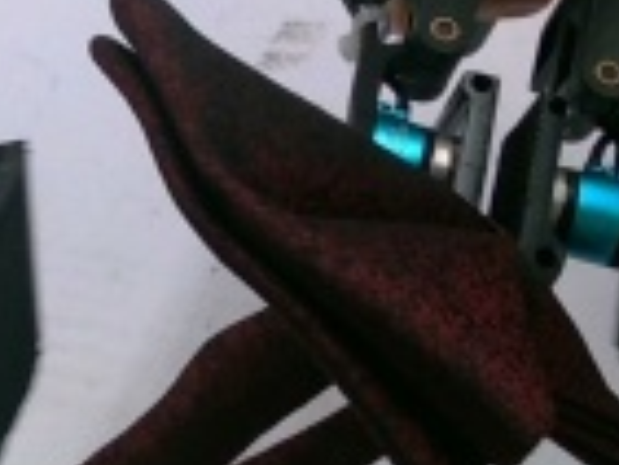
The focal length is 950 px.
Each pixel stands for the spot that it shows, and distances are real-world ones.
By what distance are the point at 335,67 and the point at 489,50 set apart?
0.08 metres

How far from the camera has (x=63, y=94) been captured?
415 millimetres

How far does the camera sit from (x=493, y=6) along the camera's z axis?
238 millimetres

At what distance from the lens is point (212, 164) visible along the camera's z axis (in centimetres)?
11.8

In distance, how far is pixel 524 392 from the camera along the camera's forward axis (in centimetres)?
13.0

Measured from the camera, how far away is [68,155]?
0.38m

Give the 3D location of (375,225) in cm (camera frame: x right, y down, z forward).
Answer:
(0.8, -0.1, 12.8)

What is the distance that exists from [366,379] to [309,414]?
0.565 feet

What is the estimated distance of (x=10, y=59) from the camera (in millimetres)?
434

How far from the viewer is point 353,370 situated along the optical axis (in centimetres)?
12.5

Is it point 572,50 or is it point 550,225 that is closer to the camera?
point 550,225

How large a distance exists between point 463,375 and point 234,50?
352 mm

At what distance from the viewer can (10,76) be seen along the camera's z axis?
424mm

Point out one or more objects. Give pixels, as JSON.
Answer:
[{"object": "bow tie", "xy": [362, 274]}]

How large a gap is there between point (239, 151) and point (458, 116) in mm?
63

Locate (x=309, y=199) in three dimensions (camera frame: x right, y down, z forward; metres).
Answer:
(0.000, -0.004, 0.124)
